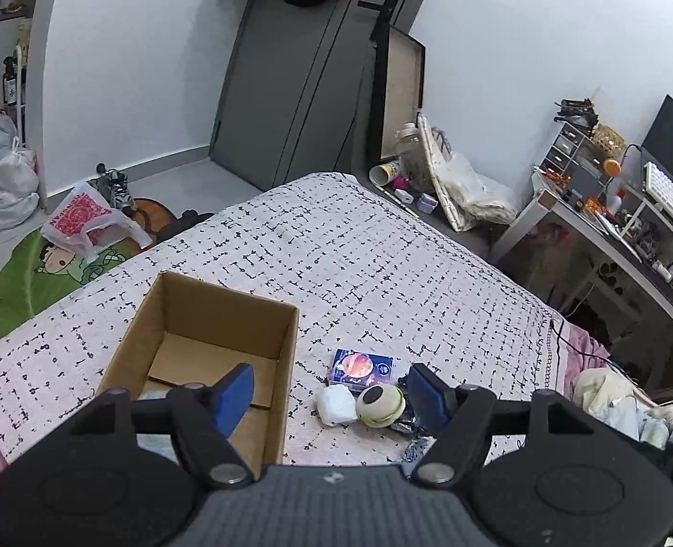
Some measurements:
Q: What depth would a depth sensor at the camera report for point (538, 442) (millimeters)?
A: 62 millimeters.
Q: what depth is point (325, 196) at
Measure in millimeters.
A: 741 millimeters.
Q: Please compute the straight-line distance between point (127, 205) and point (110, 186). Measure in millimeters.
A: 111 millimeters.
Q: Camera-to-point (198, 102) range (millimeters)?
A: 1405 millimeters.
Q: the depth at point (76, 333) (millimeters)?
A: 316 millimeters.
